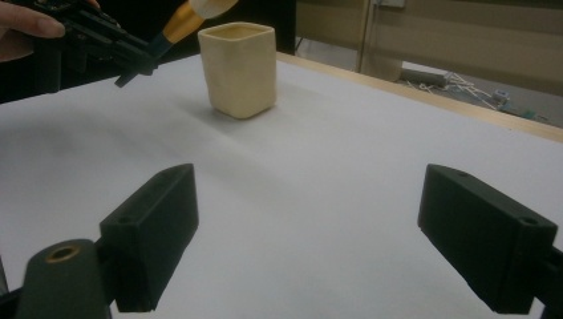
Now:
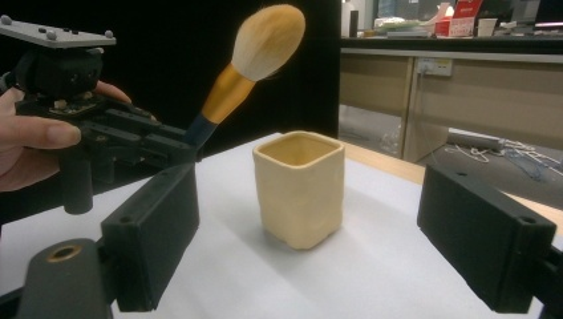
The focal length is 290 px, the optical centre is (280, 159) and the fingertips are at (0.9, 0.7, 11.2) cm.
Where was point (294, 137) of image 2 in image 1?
[235, 27]
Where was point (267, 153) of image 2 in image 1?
[210, 34]
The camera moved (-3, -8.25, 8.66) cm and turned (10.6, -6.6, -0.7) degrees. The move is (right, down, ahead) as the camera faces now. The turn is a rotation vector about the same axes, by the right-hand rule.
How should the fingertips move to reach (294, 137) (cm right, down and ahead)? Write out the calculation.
In image 1: (235, 27)
Lens distortion: small
With the camera's turn undone = (235, 27) rotated by (-10.6, 6.6, 0.7) degrees = (272, 88)
Disparity in y = 88 - 137 = -49 px
Pixels from centre = 88 - 159 = -71 px
Depth = (focal length × move down - pixels from centre × move ahead) / disparity = (290 × (-8.25) - (-71) × 8.66) / (-49) = (-2392.5 - (-614.86)) / (-49) = -1777.64 / (-49) = 36.3 cm
Right of the camera ≈ 1.6 cm
Down from the camera ≈ -2.7 cm
Offset = (right, down, depth) - fingertips = (1.6, -2.7, 36.3) - (0.9, 0.7, 11.2) = (0.7, -3.4, 25.1) cm
If I closed now, would that point be between the fingertips? no
